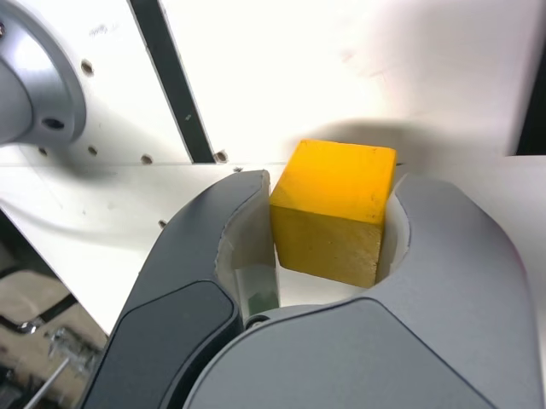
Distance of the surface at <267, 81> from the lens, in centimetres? About 18.3 cm
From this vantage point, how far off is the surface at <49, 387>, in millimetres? About 3615 mm
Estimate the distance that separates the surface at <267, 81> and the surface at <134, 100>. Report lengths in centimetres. About 9.6 cm
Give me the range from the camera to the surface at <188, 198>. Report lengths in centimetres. About 26.1 cm
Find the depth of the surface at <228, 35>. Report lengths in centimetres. About 17.4 cm
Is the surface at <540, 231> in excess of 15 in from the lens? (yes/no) No
